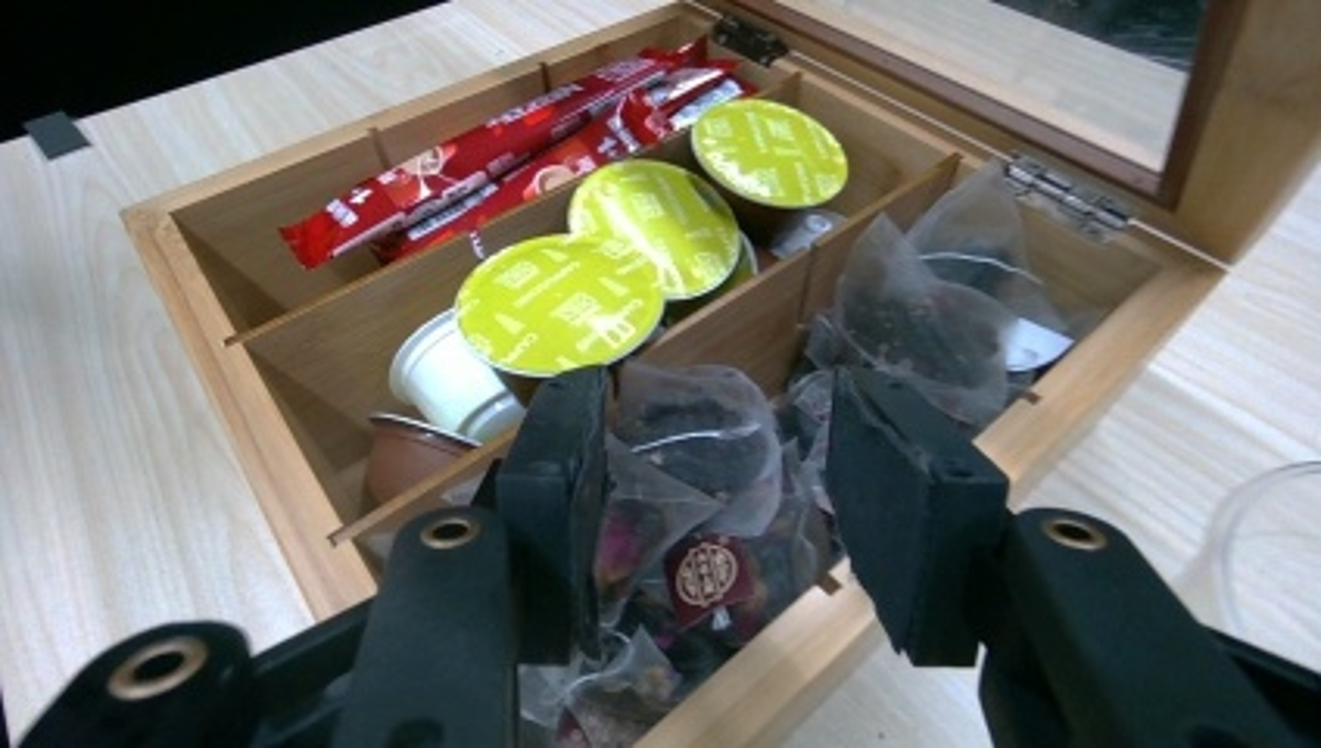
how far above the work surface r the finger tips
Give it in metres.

0.111

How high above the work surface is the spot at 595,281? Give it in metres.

0.082

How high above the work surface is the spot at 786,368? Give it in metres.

0.028

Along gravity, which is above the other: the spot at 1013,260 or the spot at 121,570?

spot at 1013,260

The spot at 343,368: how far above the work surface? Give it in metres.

0.052

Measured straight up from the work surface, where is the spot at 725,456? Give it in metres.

0.060

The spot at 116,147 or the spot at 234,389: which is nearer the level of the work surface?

spot at 116,147

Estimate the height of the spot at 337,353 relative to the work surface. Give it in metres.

0.058

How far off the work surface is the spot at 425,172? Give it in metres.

0.078

